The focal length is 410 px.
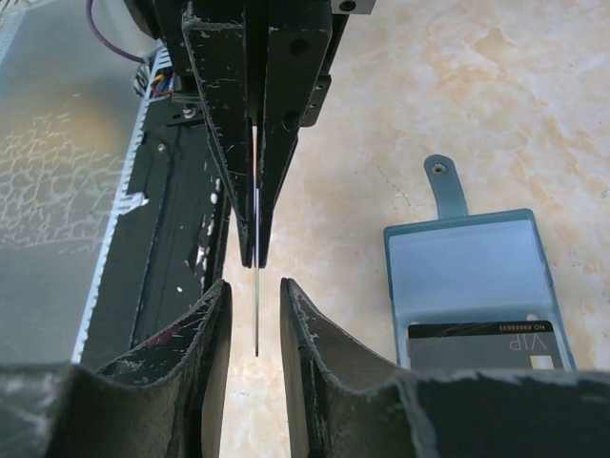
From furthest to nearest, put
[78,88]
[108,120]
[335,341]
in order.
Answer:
[78,88] → [108,120] → [335,341]

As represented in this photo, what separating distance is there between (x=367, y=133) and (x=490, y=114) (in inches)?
3.96

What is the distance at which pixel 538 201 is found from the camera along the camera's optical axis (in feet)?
1.027

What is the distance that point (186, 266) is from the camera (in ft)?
1.229

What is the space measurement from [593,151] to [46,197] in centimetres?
54.3

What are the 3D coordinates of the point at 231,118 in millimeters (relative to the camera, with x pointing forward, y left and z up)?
(165, 30, 45)

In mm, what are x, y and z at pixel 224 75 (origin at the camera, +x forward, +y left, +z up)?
(151, 30, 57)

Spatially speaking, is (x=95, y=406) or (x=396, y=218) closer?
(x=95, y=406)

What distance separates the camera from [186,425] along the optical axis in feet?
0.216

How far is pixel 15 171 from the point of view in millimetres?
510

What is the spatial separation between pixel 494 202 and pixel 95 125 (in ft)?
1.508

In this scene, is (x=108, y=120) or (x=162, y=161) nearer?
(x=162, y=161)

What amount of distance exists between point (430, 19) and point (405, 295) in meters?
0.286

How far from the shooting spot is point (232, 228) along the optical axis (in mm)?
381

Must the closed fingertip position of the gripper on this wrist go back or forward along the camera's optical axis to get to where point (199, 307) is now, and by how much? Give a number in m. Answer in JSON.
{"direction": "back", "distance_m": 0.036}

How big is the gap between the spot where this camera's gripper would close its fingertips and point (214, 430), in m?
0.052

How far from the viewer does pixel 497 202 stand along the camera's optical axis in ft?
1.054

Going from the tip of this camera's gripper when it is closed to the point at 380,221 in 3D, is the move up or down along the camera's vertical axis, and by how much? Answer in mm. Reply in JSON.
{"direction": "up", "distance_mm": 27}

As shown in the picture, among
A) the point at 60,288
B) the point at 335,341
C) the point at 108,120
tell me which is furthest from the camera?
the point at 108,120

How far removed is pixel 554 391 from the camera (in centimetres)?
3.4

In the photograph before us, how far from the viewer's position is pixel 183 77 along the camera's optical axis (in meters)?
0.199

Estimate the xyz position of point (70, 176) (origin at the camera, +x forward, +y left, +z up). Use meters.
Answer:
(0.472, 0.284, 0.063)

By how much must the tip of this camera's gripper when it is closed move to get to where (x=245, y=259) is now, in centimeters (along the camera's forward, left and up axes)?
(5.8, 1.2, 0.6)

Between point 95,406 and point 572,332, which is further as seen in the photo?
point 572,332

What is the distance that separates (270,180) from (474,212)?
0.199 meters

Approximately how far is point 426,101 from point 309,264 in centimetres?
18.1

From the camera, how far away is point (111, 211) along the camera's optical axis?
1.401 feet
